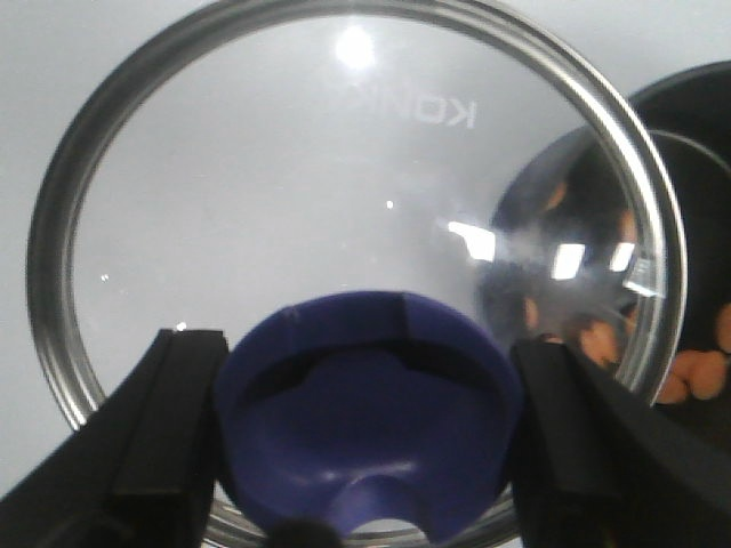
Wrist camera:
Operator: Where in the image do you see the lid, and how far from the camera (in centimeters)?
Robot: 287,194, 28.6 cm
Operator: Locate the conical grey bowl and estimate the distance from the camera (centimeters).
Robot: I don't see the conical grey bowl anywhere in the frame.
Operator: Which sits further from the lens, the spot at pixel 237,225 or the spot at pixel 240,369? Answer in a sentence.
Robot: Out of the spot at pixel 240,369 and the spot at pixel 237,225, the one further from the camera is the spot at pixel 237,225.
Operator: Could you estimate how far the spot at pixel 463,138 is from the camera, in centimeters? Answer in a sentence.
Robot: In camera coordinates, the spot at pixel 463,138 has a depth of 29.1 cm.
